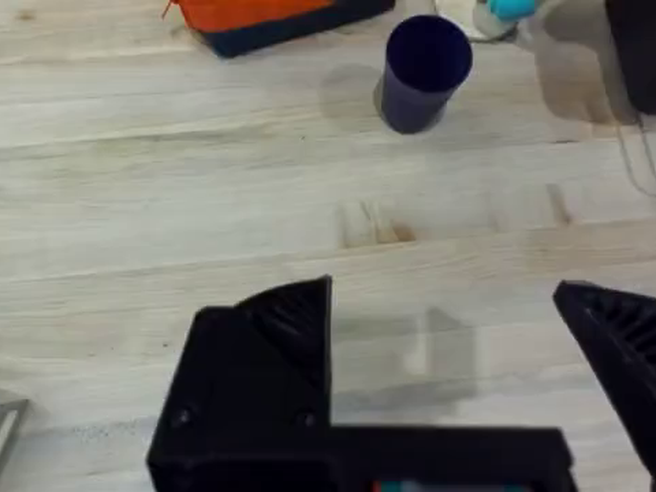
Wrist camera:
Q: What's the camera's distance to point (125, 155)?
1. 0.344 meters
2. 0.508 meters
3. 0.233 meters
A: 2
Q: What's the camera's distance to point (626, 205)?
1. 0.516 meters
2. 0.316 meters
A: 1
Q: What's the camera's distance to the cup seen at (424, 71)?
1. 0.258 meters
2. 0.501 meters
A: 2
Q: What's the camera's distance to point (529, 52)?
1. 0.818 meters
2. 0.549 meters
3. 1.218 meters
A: 2
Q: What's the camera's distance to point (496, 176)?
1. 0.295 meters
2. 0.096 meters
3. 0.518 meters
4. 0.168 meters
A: 3
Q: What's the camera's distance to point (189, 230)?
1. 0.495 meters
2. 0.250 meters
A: 1
